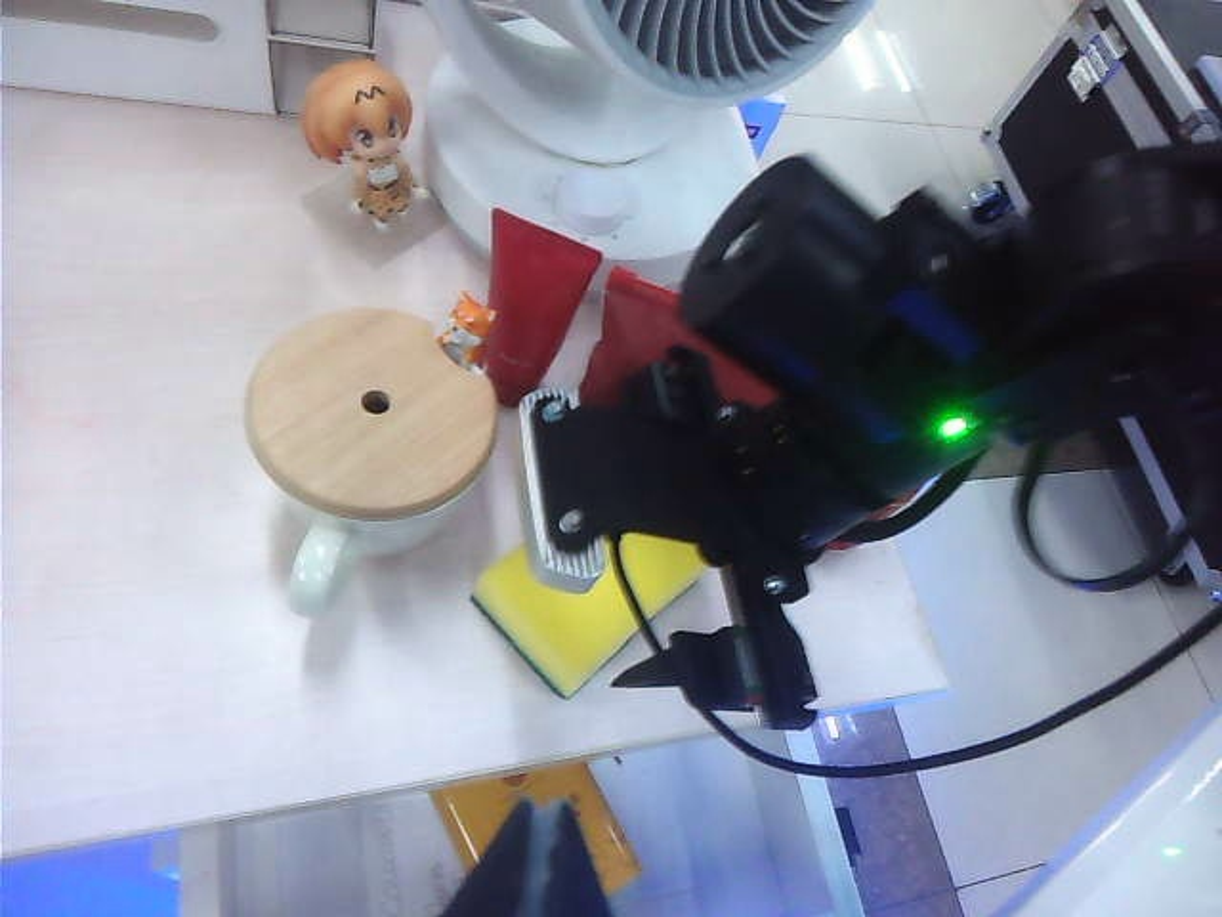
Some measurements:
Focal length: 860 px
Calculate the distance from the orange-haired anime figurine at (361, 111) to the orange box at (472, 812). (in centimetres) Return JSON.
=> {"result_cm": 37.5}
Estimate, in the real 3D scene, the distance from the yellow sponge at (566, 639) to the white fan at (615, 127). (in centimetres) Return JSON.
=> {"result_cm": 30.1}
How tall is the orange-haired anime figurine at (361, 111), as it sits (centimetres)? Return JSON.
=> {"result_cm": 9.8}
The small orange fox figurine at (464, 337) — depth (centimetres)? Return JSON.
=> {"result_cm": 39.4}
